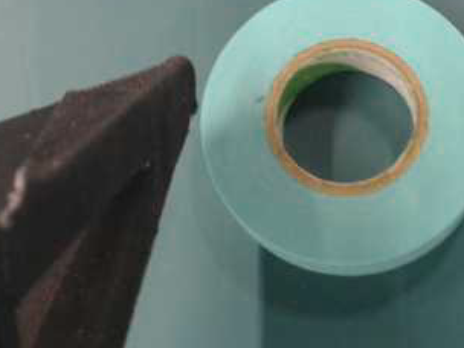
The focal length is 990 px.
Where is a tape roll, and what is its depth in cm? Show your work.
Location: (368, 226)
Edges: (245, 23), (451, 229)
Span in the image = √((451 - 245)² + (229 - 23)²) = 291 px
Real span ≈ 5.4 cm
Depth = focal length · real span / span in the image = 990 · 5.4 / 291 = 18.4 cm
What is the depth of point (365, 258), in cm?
17.1
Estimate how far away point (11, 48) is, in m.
0.200
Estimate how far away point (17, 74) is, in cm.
19.8
